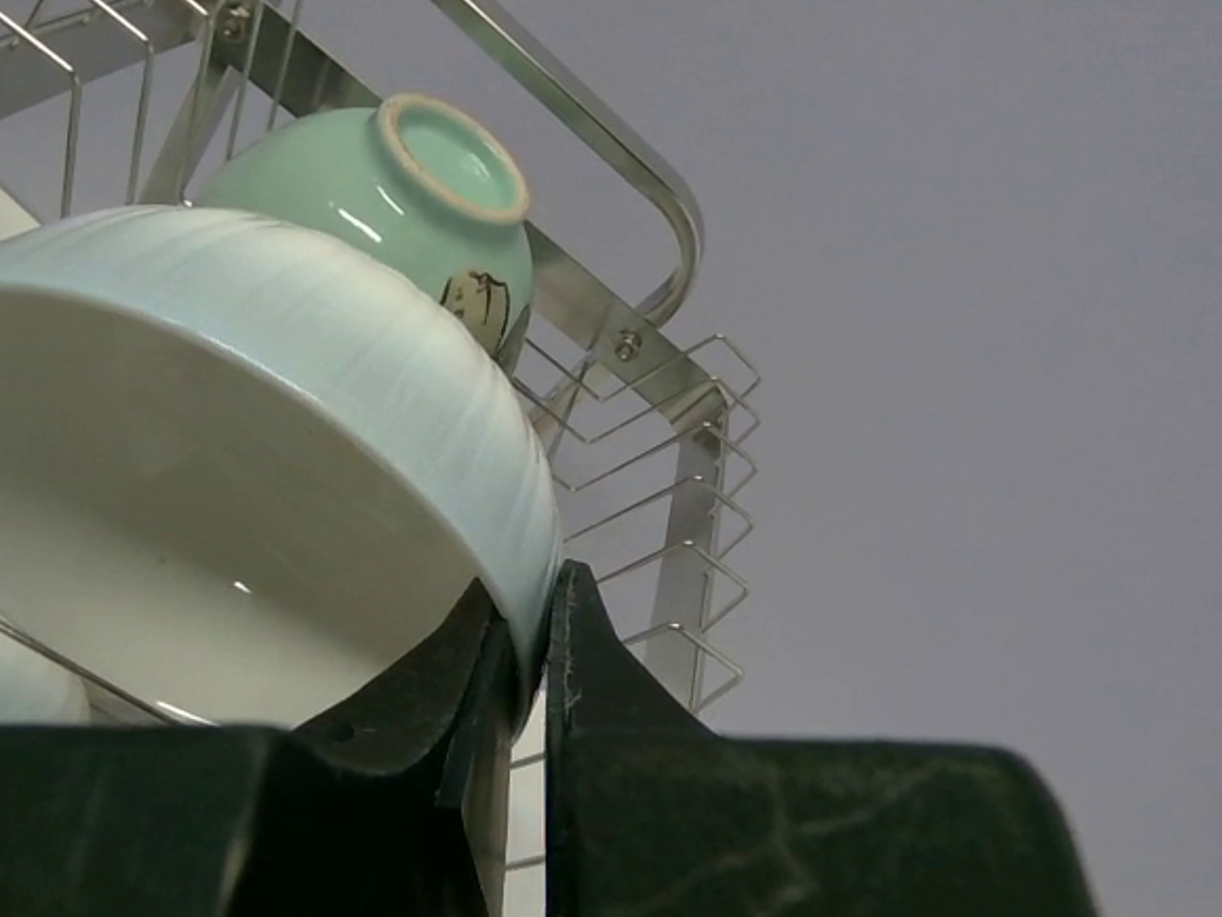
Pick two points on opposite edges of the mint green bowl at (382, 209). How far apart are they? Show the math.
Physical size ≈ 8.8 cm
Edge pixels: (277, 129), (529, 260)
Size in the image = sqrt((529 - 277)^2 + (260 - 129)^2) = 284 px
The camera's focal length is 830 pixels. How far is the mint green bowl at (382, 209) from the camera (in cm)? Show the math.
Depth = focal length * physical size / size in the image = 830 * 8.8 / 284 = 25.7 cm
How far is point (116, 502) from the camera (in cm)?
16.6
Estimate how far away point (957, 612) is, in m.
0.533
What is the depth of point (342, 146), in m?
0.247
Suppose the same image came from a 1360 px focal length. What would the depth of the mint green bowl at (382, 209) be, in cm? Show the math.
Depth = focal length * physical size / size in the image = 1360 * 8.8 / 284 = 42.1 cm
